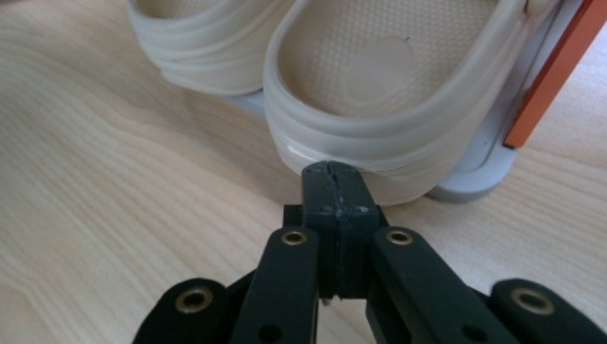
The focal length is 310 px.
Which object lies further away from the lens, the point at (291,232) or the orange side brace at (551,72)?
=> the orange side brace at (551,72)
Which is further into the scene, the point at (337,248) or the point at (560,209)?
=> the point at (560,209)
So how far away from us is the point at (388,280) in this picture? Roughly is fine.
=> around 0.06 m
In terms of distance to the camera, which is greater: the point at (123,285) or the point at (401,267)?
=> the point at (123,285)
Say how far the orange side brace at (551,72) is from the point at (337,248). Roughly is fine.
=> around 0.11 m
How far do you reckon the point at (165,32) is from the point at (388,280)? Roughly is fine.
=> around 0.14 m
